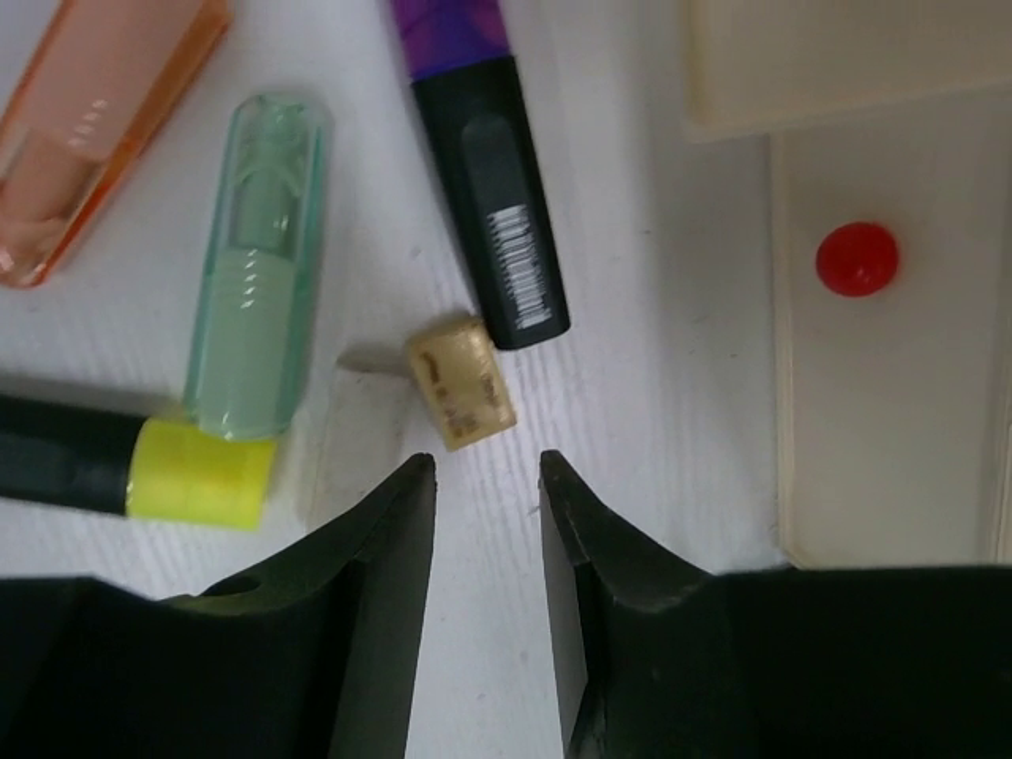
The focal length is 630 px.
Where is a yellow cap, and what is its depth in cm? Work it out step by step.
Location: (192, 475)
Edge pixels: (192, 522), (206, 436)
Size in the image = sqrt((206 - 192)**2 + (522 - 436)**2) = 87 px
Physical size ~ 2.3 cm
Depth = focal length * physical size / size in the image = 630 * 2.3 / 87 = 16.7 cm
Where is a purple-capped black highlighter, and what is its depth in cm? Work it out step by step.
Location: (468, 95)
Edge pixels: (441, 178), (535, 154)
Size in the image = sqrt((535 - 441)**2 + (178 - 154)**2) = 97 px
Physical size ~ 2.5 cm
Depth = focal length * physical size / size in the image = 630 * 2.5 / 97 = 16.2 cm
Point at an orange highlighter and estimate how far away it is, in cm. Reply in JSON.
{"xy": [114, 64], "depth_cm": 13.2}
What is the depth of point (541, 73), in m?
0.165
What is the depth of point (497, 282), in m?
0.167
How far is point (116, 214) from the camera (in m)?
0.150
